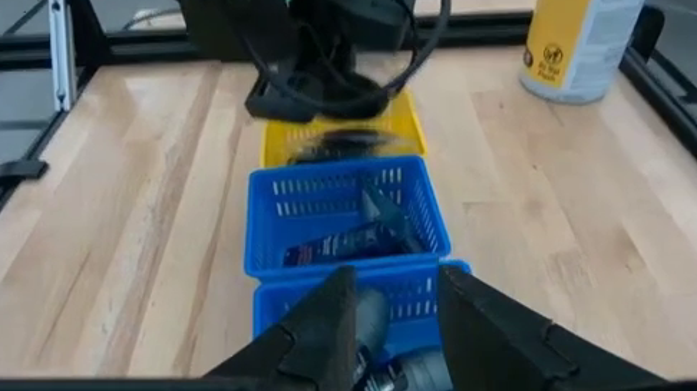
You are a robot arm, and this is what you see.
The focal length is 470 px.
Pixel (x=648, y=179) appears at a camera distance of 18.2 inches.
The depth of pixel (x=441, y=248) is 13.6 inches.
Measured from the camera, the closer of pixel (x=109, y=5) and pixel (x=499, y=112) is pixel (x=499, y=112).
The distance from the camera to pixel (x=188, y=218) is 17.7 inches.
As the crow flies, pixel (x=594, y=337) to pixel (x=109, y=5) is 116.2 inches.
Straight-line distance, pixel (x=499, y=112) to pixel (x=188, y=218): 14.6 inches.
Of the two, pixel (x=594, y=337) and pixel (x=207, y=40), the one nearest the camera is pixel (x=207, y=40).
